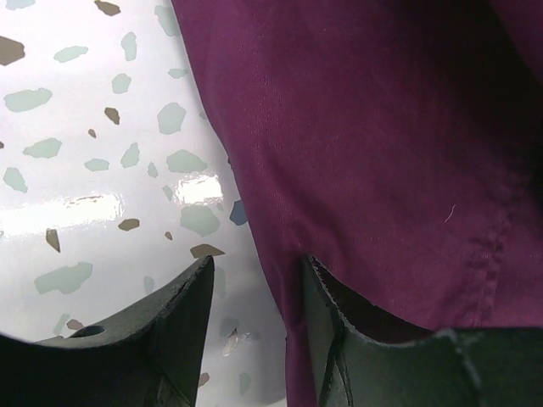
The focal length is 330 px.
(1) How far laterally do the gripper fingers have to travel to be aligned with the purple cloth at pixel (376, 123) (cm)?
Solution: 6.2 cm to the right
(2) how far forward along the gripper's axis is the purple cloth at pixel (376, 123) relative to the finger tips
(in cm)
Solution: 7.0 cm
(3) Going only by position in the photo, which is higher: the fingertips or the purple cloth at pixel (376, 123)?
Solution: the purple cloth at pixel (376, 123)
